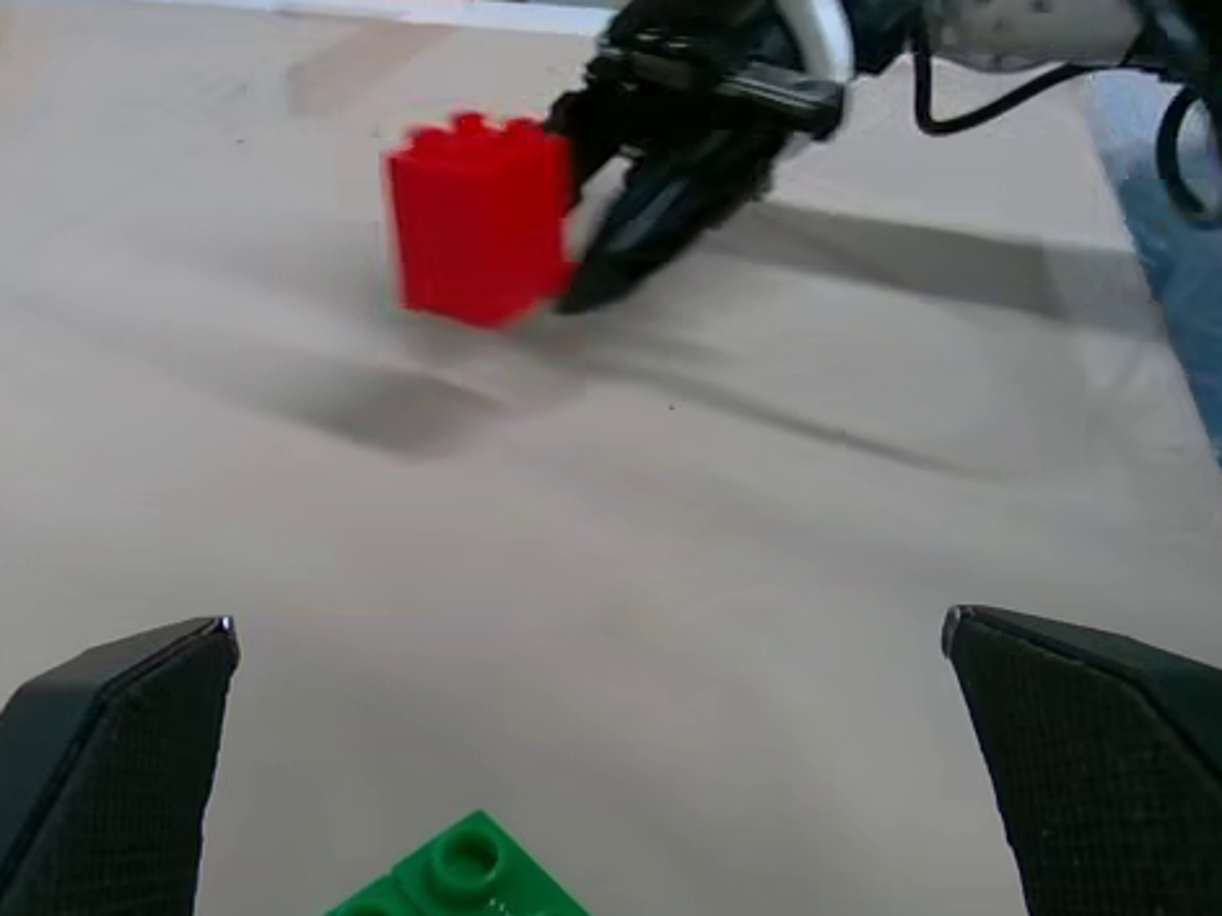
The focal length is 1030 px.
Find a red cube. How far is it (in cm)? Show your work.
Location: (483, 216)
Edge pixels: (476, 112), (476, 325)
Size in the image = 325 - 112 = 213 px
Actual size ≈ 5.1 cm
Depth = focal length * actual size / size in the image = 1030 * 5.1 / 213 = 24.7 cm
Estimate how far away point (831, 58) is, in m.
0.281
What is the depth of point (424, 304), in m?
0.257
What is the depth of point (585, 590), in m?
0.230
